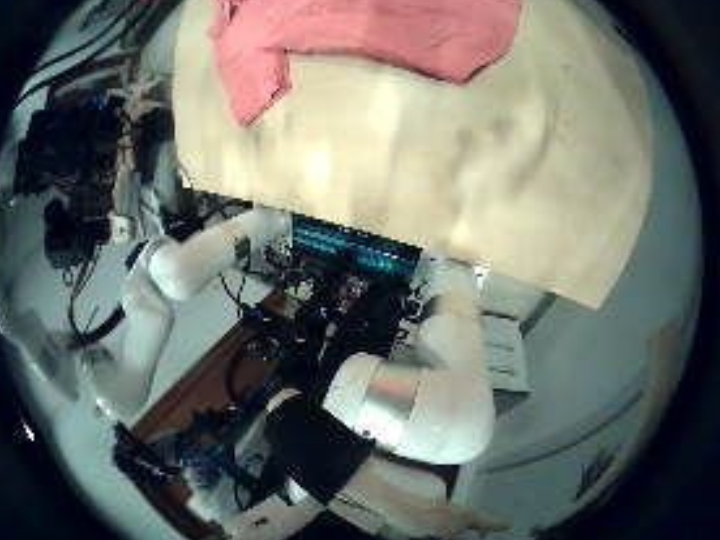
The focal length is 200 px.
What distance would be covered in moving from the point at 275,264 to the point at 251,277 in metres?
1.639

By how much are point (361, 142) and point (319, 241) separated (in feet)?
0.866

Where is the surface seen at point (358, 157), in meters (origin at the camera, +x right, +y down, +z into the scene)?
(0.001, -0.180, 0.287)

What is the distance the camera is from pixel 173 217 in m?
0.934

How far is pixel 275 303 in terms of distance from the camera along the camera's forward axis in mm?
1755

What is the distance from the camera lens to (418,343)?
9.73 inches

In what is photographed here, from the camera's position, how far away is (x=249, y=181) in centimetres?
39.4

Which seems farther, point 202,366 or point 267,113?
point 202,366

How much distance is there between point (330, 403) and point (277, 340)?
14.5cm

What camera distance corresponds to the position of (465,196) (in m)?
0.263

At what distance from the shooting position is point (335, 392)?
16.8cm

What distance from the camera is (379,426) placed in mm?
150

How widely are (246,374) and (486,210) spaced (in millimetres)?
1786

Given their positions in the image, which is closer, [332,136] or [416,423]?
[416,423]

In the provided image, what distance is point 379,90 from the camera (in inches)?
8.46

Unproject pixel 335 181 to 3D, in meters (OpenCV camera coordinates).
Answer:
(-0.042, -0.157, 0.325)

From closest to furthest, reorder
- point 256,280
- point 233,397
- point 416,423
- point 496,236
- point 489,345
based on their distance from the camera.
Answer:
point 416,423 → point 496,236 → point 233,397 → point 489,345 → point 256,280
